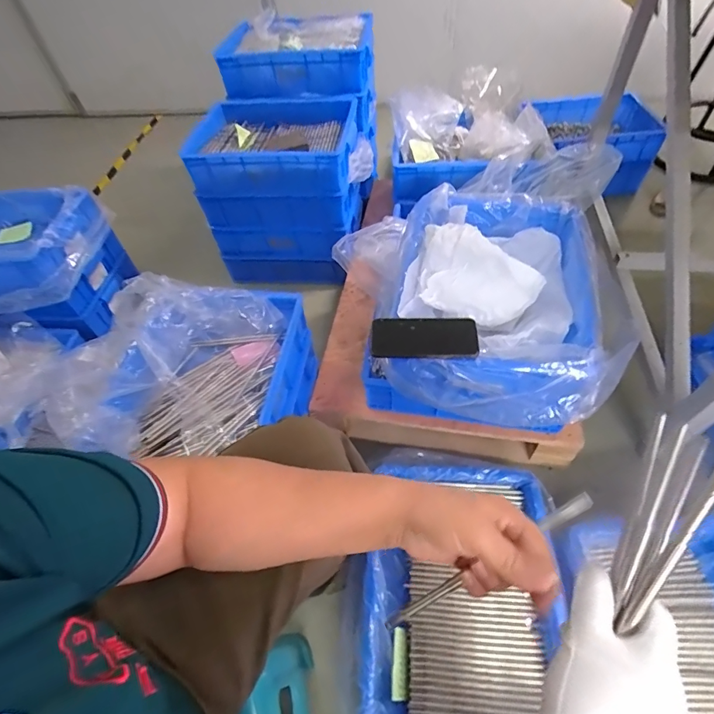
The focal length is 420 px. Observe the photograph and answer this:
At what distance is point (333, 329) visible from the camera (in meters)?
1.017

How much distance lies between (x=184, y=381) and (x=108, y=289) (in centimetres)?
67.8

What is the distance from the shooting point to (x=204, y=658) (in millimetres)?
385

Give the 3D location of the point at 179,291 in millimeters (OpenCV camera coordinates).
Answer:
(-351, -130, 820)

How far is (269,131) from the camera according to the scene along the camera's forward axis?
3.681 ft

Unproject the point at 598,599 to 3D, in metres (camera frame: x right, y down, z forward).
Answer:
(0.159, 0.160, 0.274)

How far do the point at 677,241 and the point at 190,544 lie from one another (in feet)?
3.356

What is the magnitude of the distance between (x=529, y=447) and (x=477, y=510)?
2.038 ft

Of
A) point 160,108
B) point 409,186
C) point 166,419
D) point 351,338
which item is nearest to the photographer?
point 166,419

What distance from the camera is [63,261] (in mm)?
1100

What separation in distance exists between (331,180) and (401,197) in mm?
230

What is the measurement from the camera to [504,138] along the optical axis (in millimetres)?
1033

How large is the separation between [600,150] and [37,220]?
1.568m

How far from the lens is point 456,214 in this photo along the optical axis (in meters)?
0.799

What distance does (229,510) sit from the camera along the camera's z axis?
0.353 meters

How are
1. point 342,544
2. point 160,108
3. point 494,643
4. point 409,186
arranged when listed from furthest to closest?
point 160,108 → point 409,186 → point 494,643 → point 342,544

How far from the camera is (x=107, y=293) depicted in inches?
50.68

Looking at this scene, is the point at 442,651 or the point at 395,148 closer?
the point at 442,651

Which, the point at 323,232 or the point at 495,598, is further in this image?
the point at 323,232

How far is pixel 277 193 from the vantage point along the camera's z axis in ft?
3.454

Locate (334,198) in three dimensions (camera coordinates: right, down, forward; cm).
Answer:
(-5.6, -39.6, 104.2)

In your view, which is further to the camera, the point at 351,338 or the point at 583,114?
the point at 583,114

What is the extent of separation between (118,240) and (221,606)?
1283 millimetres
